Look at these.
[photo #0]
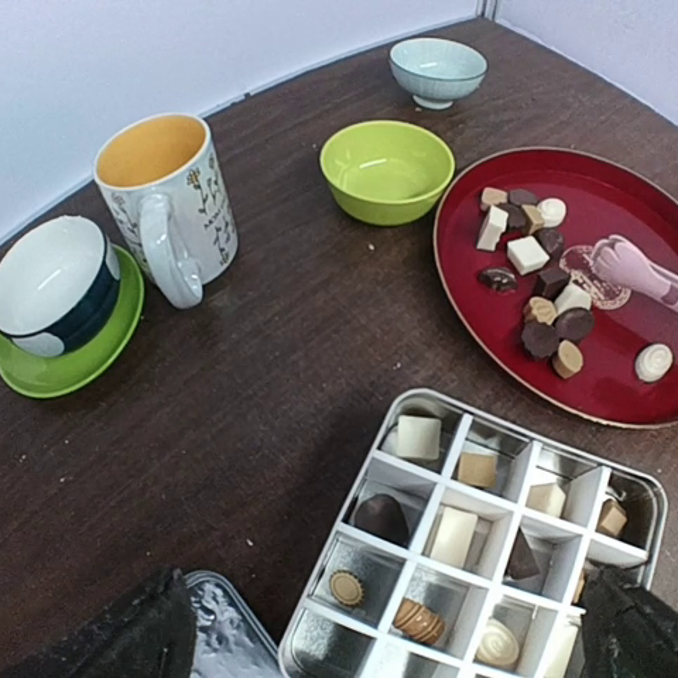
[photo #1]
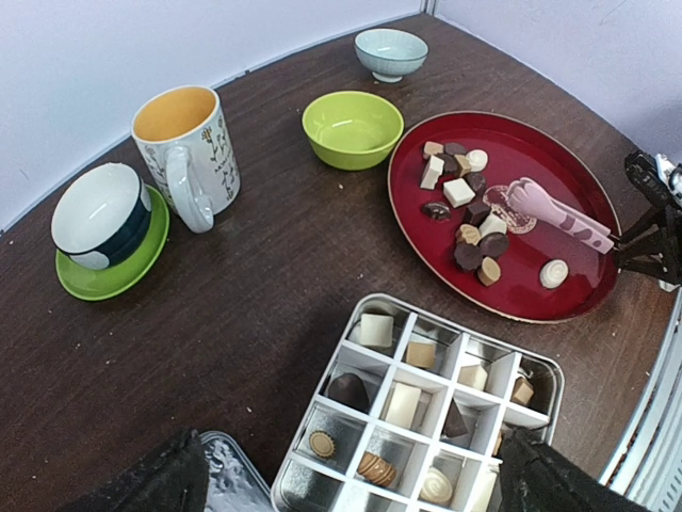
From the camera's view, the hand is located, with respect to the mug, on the right.
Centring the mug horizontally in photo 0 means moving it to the right.
